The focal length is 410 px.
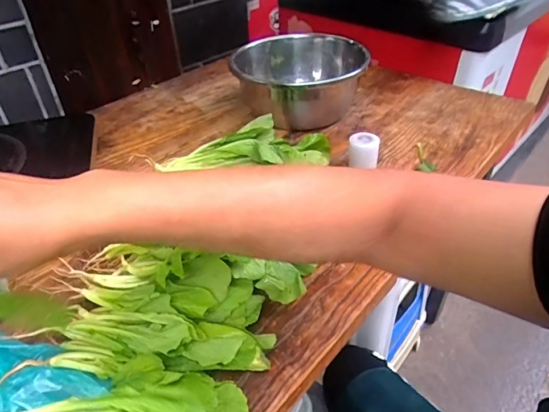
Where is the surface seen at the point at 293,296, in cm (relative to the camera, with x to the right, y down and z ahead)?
(2.1, 10.1, 45.2)

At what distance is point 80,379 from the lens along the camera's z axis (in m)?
0.386

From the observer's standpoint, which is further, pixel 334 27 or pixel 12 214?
pixel 334 27

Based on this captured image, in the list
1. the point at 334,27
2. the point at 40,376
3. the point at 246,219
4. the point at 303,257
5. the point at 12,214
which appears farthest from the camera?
the point at 334,27

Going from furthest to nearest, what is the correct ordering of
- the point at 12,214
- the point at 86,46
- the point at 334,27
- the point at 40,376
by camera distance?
the point at 334,27, the point at 86,46, the point at 40,376, the point at 12,214

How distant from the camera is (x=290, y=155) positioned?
1.746 feet

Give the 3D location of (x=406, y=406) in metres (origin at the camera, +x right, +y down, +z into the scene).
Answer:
(0.192, 0.292, 0.589)

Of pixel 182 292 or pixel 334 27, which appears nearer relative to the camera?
pixel 182 292

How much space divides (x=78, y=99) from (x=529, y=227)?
0.945 metres

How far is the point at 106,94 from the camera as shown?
92.8 centimetres

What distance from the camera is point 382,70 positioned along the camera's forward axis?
1039 millimetres

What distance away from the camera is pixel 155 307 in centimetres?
41.1

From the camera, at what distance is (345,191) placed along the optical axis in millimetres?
282

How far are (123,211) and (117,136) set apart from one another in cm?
60.6

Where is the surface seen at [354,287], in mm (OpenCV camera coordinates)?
(96, 98, 488)

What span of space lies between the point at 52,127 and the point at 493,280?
699mm

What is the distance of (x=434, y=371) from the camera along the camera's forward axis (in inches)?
45.61

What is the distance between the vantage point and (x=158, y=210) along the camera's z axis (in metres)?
0.249

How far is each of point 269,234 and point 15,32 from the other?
819 millimetres

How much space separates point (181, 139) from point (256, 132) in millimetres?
240

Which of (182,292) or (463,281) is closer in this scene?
(463,281)

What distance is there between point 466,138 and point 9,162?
791 mm

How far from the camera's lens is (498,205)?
25.5cm
